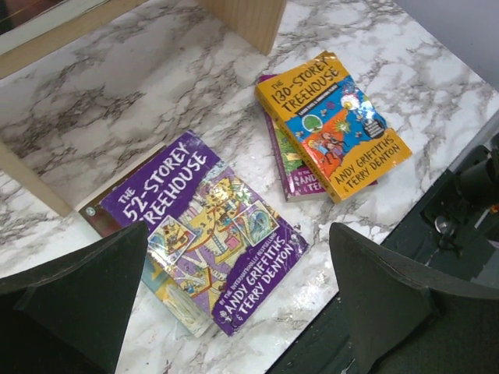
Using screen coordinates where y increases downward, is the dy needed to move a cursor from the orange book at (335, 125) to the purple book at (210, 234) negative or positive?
positive
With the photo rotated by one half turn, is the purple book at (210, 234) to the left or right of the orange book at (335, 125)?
right
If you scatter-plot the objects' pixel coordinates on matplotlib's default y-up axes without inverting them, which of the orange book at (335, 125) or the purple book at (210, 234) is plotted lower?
the orange book
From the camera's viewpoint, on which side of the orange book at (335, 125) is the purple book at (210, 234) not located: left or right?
right
